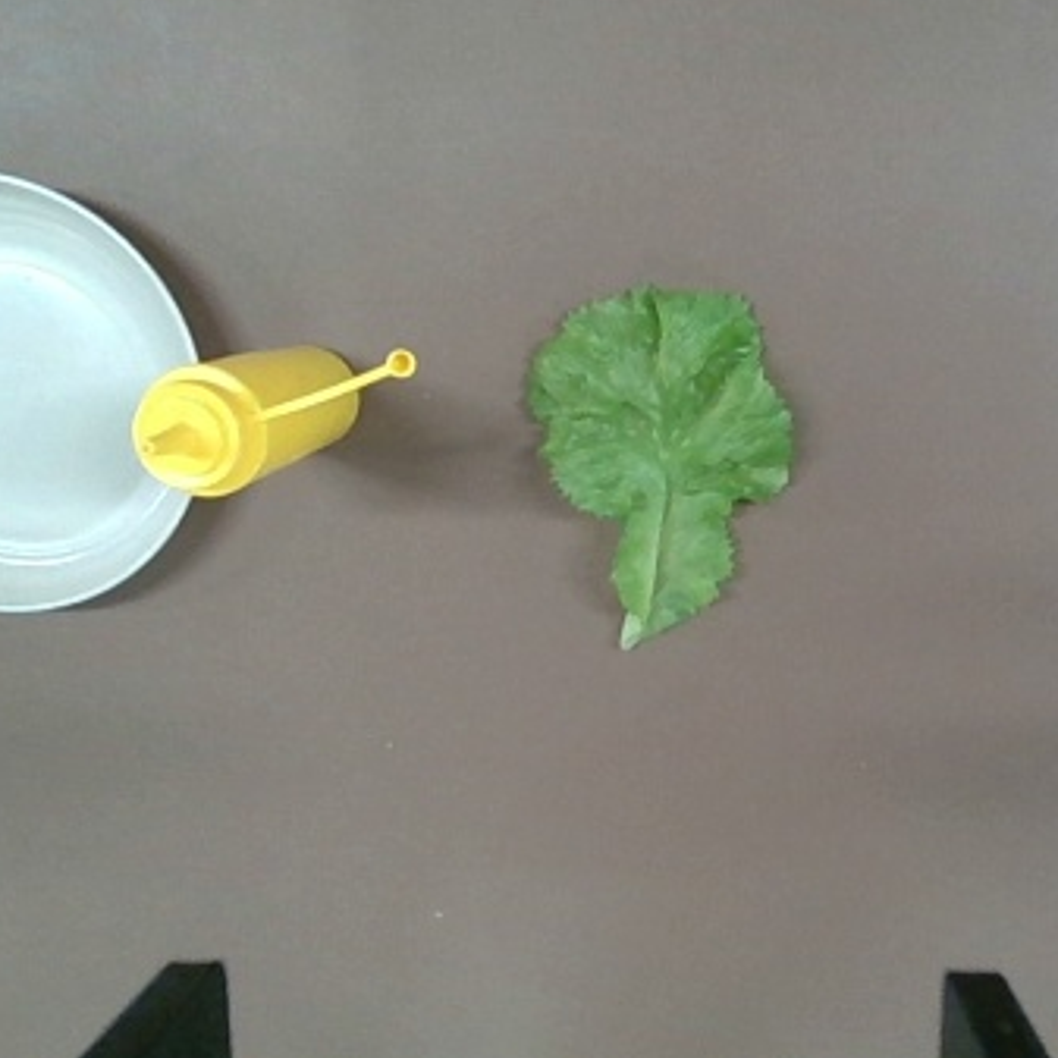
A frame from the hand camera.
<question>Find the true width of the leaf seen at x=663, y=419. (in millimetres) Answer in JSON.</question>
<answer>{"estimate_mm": 108}</answer>
